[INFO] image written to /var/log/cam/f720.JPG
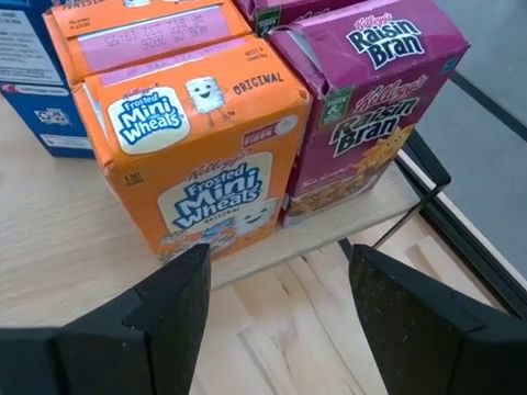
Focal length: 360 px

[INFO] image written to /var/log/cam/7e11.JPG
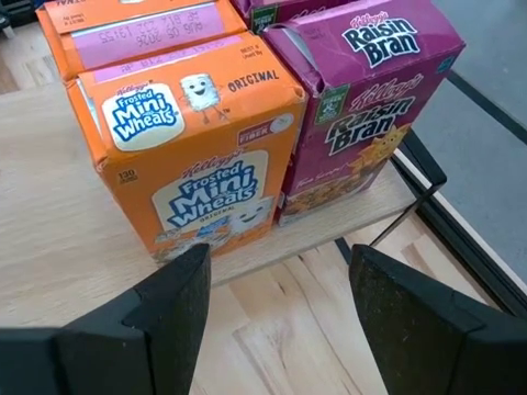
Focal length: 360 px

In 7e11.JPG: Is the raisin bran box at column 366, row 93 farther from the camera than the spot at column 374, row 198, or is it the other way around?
the spot at column 374, row 198

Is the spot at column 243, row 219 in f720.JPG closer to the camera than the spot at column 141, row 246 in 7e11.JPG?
yes

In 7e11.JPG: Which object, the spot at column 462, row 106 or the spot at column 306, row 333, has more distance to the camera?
the spot at column 462, row 106

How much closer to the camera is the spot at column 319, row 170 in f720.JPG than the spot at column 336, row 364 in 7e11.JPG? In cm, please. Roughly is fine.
15 cm

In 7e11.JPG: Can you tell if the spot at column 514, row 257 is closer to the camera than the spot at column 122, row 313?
no

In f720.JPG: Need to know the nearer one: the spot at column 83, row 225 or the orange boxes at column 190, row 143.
the orange boxes at column 190, row 143

